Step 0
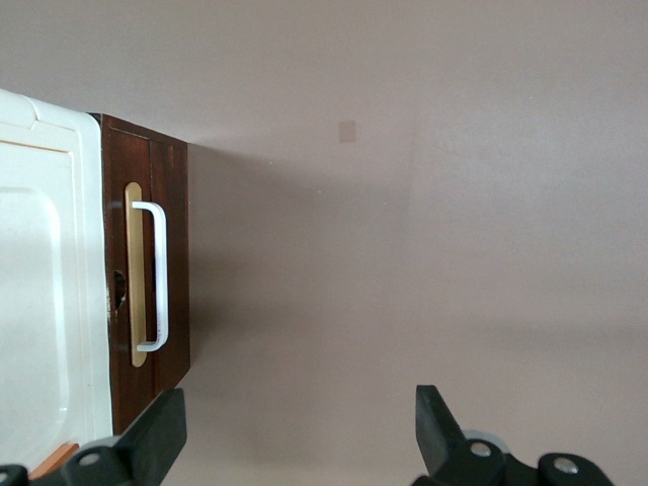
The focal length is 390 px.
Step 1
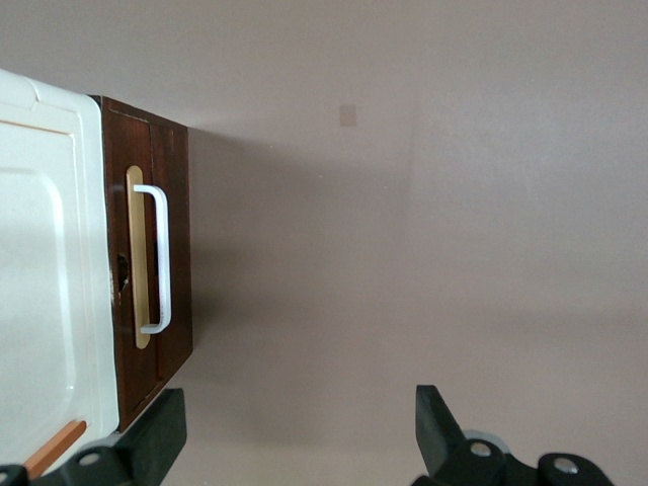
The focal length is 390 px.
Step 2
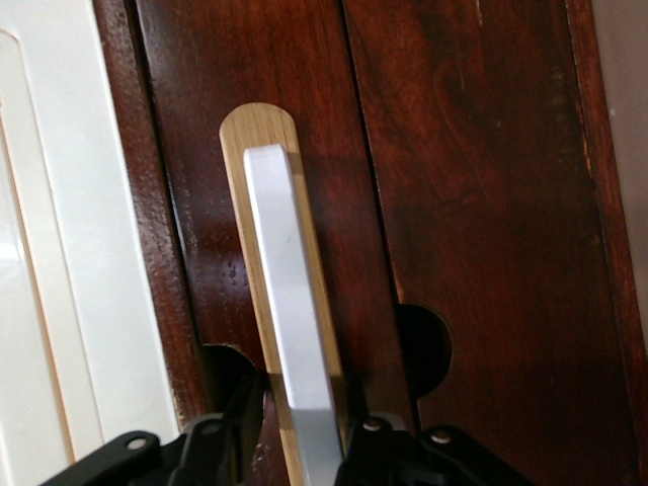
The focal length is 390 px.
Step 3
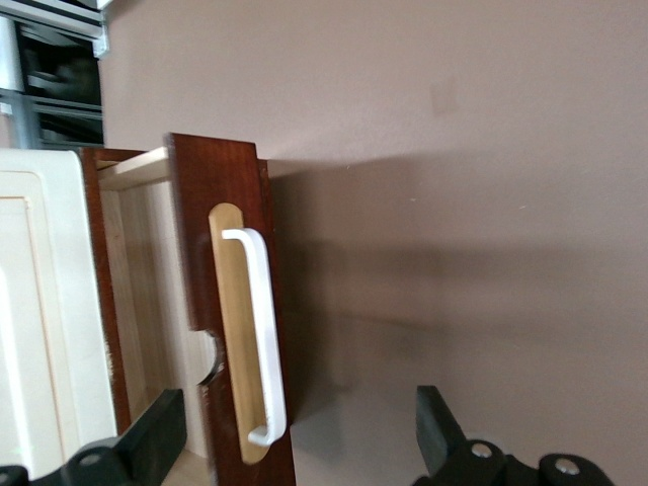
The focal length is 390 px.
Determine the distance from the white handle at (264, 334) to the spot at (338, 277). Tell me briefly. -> Approximately 16.1 cm.
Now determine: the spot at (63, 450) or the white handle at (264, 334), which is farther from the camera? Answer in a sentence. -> The spot at (63, 450) is the more distant one.
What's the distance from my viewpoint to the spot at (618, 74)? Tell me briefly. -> Roughly 24.9 cm from the viewpoint.
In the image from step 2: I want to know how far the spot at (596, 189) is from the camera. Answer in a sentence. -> I'd estimate 16.6 cm.
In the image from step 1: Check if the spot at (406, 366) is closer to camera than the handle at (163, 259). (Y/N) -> N.
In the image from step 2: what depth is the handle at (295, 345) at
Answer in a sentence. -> The depth is 13.0 cm.
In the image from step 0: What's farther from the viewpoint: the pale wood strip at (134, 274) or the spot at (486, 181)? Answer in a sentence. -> The spot at (486, 181) is the more distant one.
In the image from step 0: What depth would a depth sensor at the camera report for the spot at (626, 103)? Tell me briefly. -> About 52.6 cm.
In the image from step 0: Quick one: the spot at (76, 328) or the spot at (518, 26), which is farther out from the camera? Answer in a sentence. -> That would be the spot at (518, 26).
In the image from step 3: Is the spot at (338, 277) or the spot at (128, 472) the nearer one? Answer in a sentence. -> The closer one is the spot at (128, 472).
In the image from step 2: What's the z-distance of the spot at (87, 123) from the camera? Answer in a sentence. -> Its depth is about 14.6 cm.
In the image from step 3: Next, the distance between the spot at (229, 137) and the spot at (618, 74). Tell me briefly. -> Around 40.2 cm, point to point.
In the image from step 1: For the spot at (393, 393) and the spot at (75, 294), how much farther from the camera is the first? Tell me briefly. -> 28.2 cm, approximately.
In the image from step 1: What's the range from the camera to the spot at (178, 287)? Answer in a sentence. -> The depth is 55.0 cm.
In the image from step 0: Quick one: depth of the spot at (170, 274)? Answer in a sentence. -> The camera is 52.4 cm from the spot at (170, 274).
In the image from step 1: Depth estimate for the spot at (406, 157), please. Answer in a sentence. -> I'd estimate 55.3 cm.
